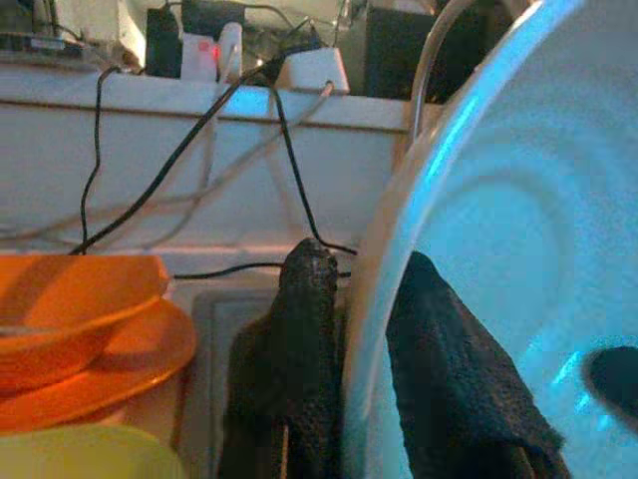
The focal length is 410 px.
**depth from camera for the point at (39, 54)
A) 1359 millimeters B) 736 millimeters C) 216 millimeters D) 398 millimeters**
D)

**how far the point at (329, 55) from the point at (296, 170)
A) 80 millimeters B) 290 millimeters C) 152 millimeters**
C)

**i need the depth for the point at (15, 229)
A) 2164 millimeters B) 776 millimeters C) 465 millimeters D) 1296 millimeters**
C)

**Does the point at (211, 176) or the point at (611, 354) sit farther from the camera?
A) the point at (211, 176) B) the point at (611, 354)**
A)

**please estimate depth for the point at (296, 170)
A) 456 millimeters B) 853 millimeters**
A)

